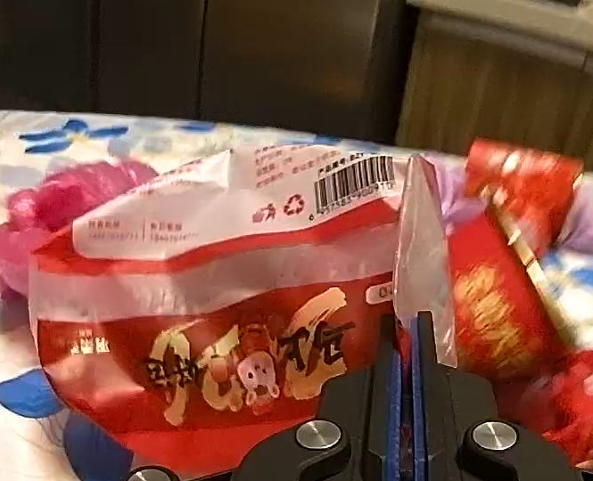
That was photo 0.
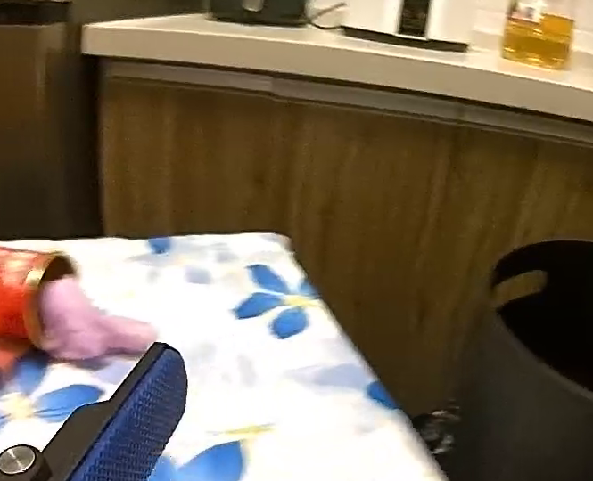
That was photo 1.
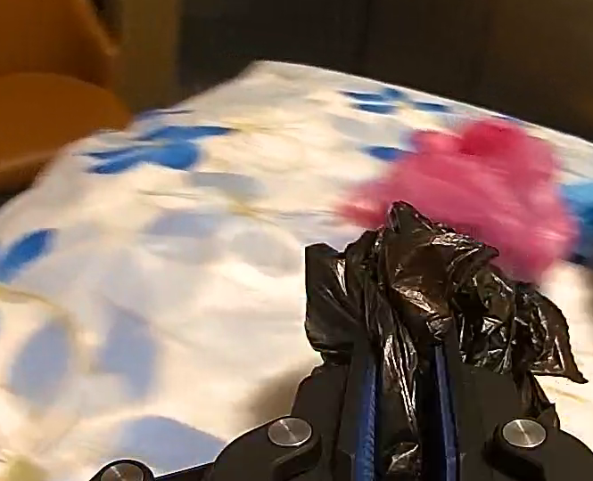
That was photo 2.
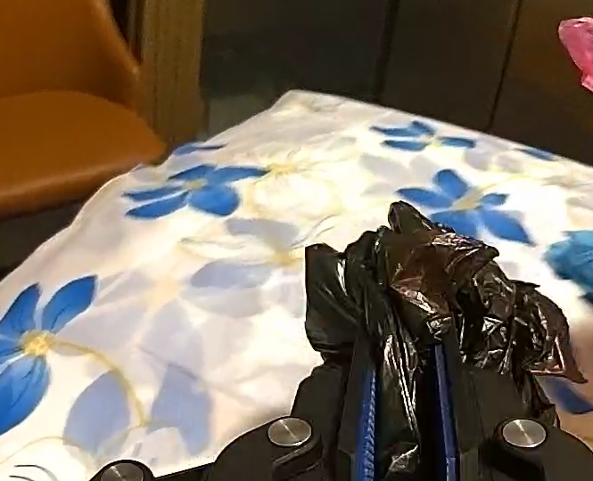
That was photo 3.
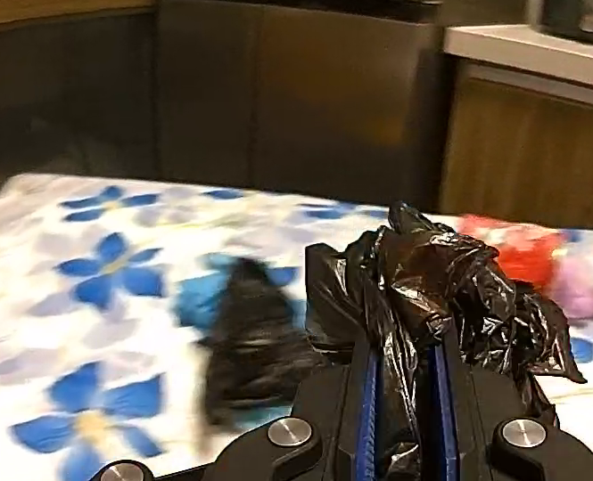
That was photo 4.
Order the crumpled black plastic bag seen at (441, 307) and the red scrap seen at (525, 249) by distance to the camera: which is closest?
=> the crumpled black plastic bag
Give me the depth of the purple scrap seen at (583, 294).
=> approx. 0.366 m
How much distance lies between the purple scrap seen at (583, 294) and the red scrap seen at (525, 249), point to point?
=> approx. 0.067 m
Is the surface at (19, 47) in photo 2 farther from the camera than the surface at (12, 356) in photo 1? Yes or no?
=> yes
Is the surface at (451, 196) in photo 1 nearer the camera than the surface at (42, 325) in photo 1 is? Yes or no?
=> no
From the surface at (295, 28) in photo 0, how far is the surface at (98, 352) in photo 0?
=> approx. 0.850 m
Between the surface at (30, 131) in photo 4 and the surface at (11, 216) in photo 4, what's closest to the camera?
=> the surface at (11, 216) in photo 4
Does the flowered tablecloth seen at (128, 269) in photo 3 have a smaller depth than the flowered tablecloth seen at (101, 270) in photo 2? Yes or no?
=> no
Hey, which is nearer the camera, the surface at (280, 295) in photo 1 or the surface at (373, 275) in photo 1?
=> the surface at (280, 295) in photo 1
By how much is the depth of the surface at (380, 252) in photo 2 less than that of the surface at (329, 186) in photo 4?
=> 0.943 m
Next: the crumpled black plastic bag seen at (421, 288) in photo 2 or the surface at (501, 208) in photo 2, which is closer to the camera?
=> the crumpled black plastic bag seen at (421, 288) in photo 2
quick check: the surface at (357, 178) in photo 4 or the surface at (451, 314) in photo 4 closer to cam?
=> the surface at (451, 314) in photo 4
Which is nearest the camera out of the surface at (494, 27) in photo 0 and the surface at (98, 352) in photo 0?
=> the surface at (98, 352) in photo 0
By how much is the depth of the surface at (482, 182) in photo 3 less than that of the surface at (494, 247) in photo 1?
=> 0.430 m
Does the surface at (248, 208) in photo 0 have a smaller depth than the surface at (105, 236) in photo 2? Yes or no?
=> yes
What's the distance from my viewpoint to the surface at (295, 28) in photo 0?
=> approx. 0.904 m
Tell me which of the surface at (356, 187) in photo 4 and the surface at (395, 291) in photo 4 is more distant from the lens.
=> the surface at (356, 187) in photo 4
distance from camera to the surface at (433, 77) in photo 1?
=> approx. 0.747 m
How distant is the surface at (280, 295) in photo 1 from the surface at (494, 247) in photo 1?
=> approx. 0.524 m
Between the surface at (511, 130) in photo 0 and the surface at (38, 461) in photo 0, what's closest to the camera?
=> the surface at (38, 461) in photo 0
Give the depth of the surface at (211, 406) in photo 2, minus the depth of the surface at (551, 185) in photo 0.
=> -0.153 m
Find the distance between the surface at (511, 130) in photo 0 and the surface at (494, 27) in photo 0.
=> approx. 0.193 m
